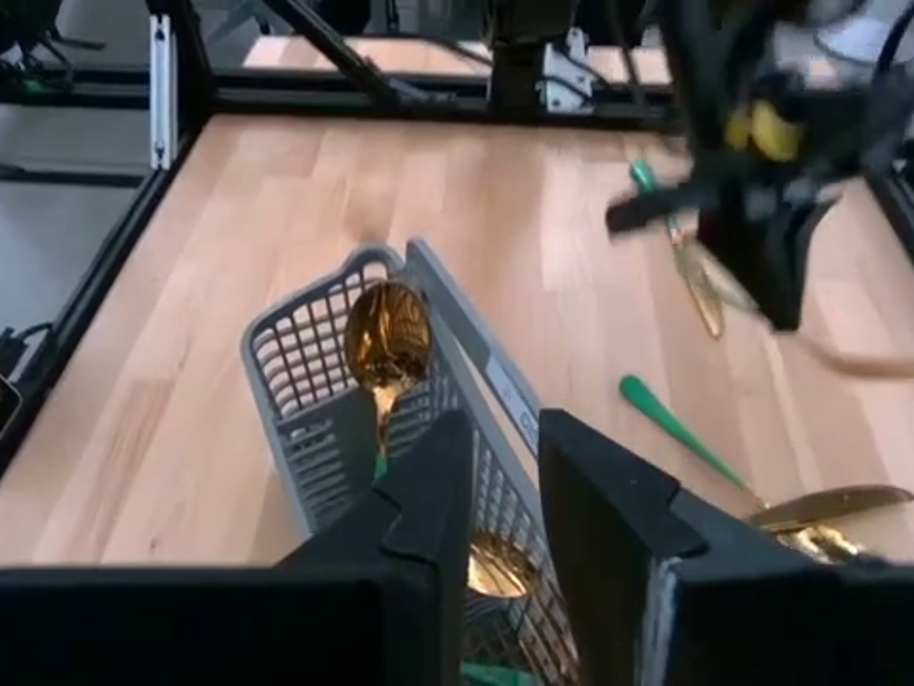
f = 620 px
[request] Along the approach vector, what's the offset from the TCP to the gold spoon at (391,317), in inches?
[reply] 6.6
[request] Determine if the green handle at (635,391) is positioned left of the end effector. Reply YES or NO.
[reply] NO
[request] Quick one: lateral offset from the jaws to the gold spoon at (391,317), in inches? Count right as positive.
[reply] -1.4
[request] If the end effector travels 18 in straight along where it's pointed, does it stop short of the green handle at (635,391)? Reply YES or NO.
[reply] NO
